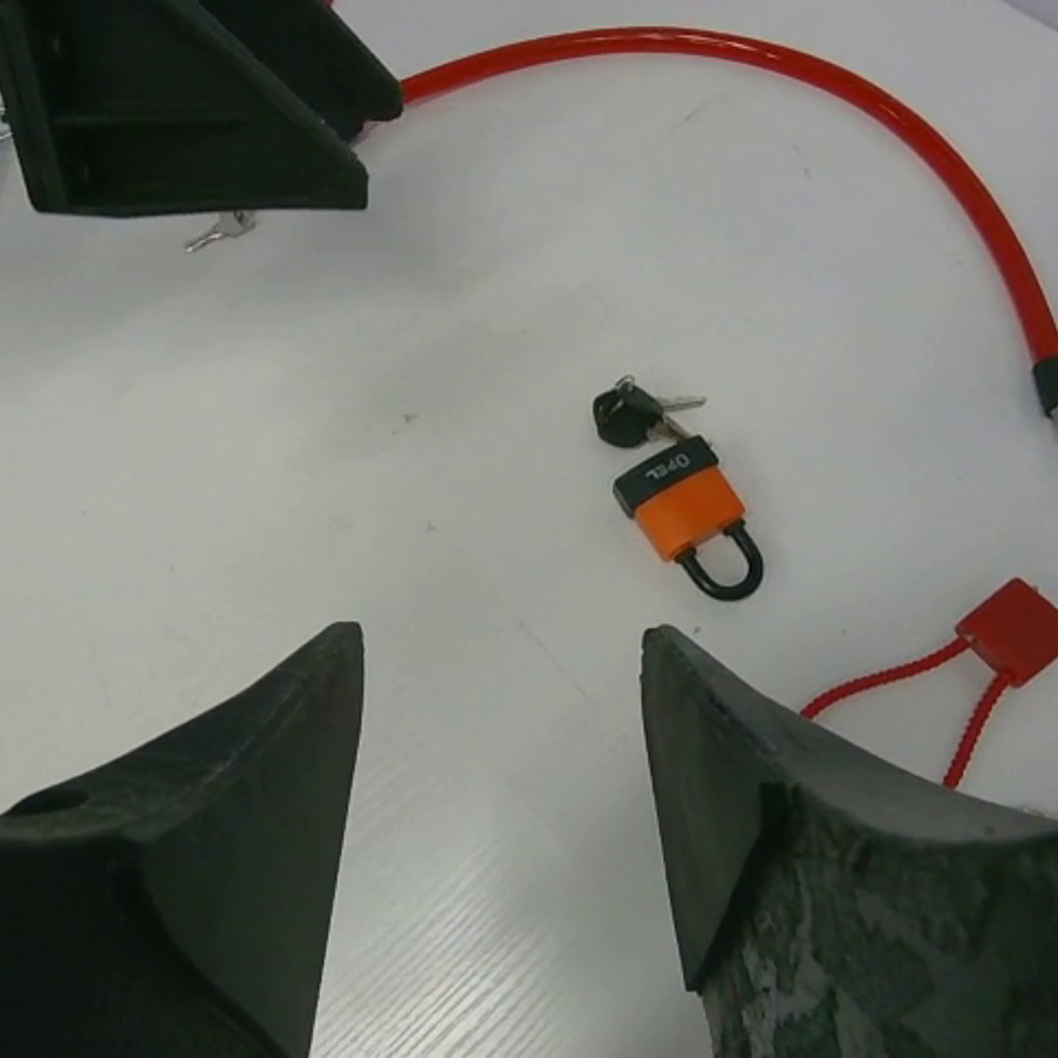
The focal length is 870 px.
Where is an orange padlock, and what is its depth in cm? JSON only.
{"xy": [682, 501], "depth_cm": 37.4}
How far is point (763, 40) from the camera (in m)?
0.506
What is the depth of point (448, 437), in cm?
42.1
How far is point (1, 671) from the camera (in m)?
0.396
